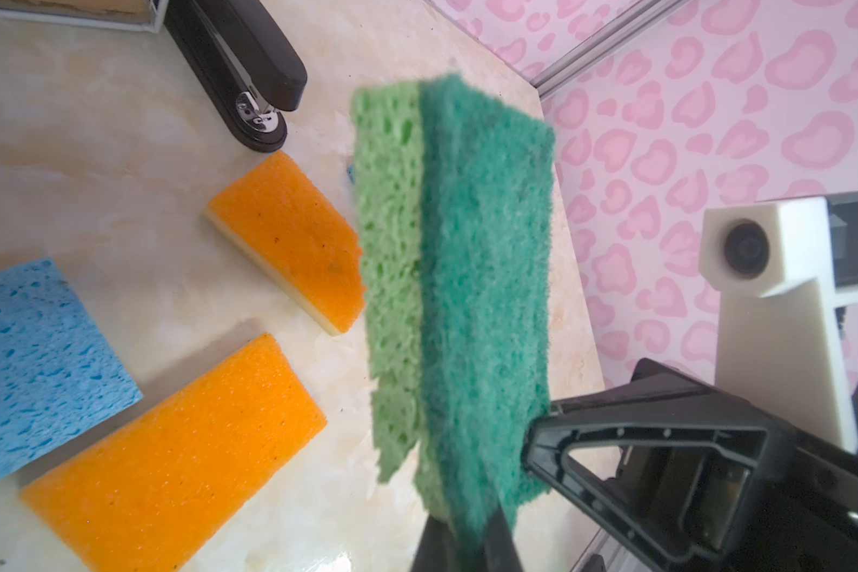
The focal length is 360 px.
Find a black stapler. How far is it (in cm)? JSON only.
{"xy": [240, 54], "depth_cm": 23.5}
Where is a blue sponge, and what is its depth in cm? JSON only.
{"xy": [45, 381], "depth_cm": 16.3}
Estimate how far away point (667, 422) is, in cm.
12.1
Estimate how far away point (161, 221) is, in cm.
21.8
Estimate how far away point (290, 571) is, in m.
0.228
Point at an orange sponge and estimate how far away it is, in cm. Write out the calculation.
Pixel: (135, 503)
Endpoints: (145, 414), (218, 527)
Apparent size = sqrt((218 - 145)**2 + (527 - 414)**2) = 135 px
True size ~ 6.7 cm
Depth = focal length * true size / apparent size = 360 * 6.7 / 135 = 17.9 cm
